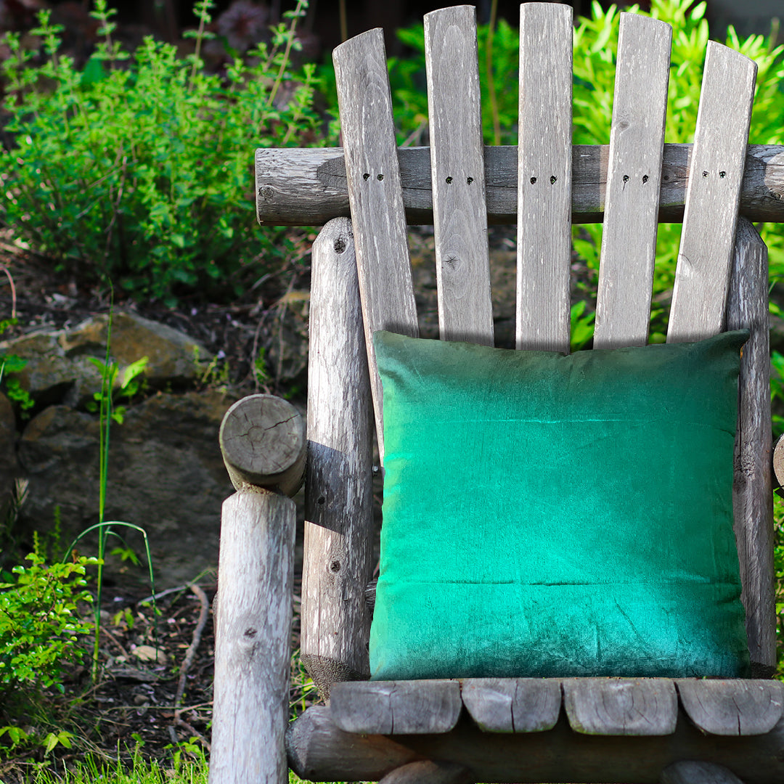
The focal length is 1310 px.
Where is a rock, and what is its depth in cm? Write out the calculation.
Pixel: (137, 480)
Edges: (18, 456), (226, 496)
Span in pixels = √((226 − 18)² + (496 − 456)²) = 212 px
True span ≈ 37.7 cm
Distance = focal length × true span ÷ span in pixels = 1310 × 37.7 ÷ 212 = 233.0 cm
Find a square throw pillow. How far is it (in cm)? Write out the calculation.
Pixel: (558, 512)
Edges: (385, 519), (731, 503)
Span in pixels = √((731 − 385)² + (519 − 503)²) = 346 px
True span ≈ 39.2 cm
Distance = focal length × true span ÷ span in pixels = 1310 × 39.2 ÷ 346 = 148.4 cm
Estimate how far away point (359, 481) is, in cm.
166.2
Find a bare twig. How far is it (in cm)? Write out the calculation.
Pixel: (187, 667)
Edges: (175, 742), (199, 589)
Span in pixels = √((199 − 175)² + (742 − 589)²) = 155 px
True span ≈ 25.6 cm
Distance = focal length × true span ÷ span in pixels = 1310 × 25.6 ÷ 155 = 216.4 cm
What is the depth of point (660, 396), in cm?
153.0
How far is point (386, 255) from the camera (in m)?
1.73
